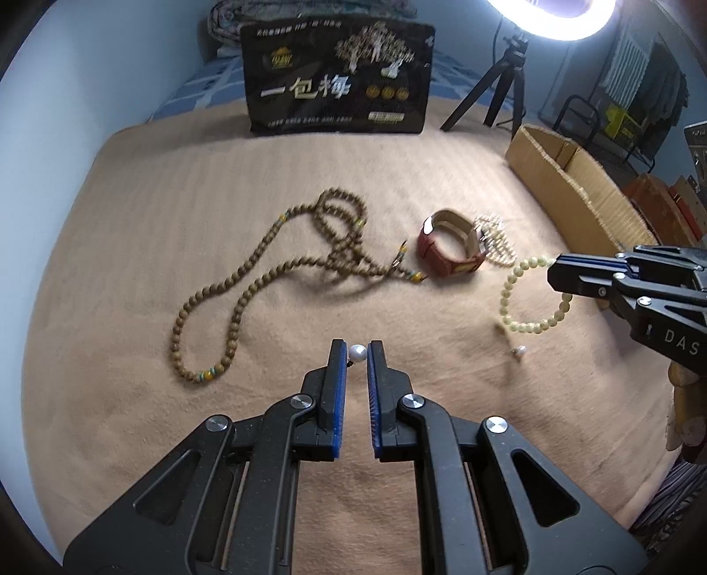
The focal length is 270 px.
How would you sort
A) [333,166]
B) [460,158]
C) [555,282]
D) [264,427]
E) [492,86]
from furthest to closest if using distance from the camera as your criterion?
[492,86]
[460,158]
[333,166]
[555,282]
[264,427]

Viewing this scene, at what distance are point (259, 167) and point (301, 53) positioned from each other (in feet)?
0.51

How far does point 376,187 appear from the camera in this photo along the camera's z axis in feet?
0.86

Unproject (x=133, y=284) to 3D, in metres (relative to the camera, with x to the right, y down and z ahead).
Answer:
(-0.191, 0.005, 0.178)

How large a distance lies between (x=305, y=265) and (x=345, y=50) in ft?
0.87

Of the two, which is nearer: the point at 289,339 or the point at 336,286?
the point at 289,339

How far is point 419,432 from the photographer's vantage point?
6.4 cm

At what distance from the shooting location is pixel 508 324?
7.46 inches

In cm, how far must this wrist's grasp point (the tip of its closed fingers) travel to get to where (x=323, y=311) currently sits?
6.1

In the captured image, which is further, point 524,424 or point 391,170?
point 391,170

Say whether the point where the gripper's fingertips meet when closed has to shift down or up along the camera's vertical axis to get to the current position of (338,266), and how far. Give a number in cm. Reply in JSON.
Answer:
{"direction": "up", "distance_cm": 4.3}

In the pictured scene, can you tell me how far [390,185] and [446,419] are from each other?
240 millimetres

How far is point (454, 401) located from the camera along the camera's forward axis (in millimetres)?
159

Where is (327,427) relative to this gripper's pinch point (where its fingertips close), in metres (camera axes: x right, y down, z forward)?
(-0.007, 0.007, -0.063)

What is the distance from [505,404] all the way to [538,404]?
0.03 meters

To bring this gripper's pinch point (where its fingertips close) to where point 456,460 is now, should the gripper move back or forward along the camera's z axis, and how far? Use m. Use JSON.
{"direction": "back", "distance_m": 0.081}

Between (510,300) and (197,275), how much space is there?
25.7cm

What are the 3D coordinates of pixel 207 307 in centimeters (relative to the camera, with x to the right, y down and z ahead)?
(-10.8, 2.1, 17.8)

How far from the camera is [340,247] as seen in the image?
0.20 m

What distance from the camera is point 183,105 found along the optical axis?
0.41 meters

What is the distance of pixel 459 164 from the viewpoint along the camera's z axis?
305 millimetres

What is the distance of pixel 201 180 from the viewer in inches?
9.83

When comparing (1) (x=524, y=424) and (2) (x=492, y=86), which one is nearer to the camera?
(1) (x=524, y=424)

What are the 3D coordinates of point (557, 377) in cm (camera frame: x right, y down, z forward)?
(16.9, 8.2, 16.8)

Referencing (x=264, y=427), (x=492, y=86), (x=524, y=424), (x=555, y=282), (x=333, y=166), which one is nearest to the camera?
(x=264, y=427)

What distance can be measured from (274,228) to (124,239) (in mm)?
166

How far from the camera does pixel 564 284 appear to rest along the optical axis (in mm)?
122
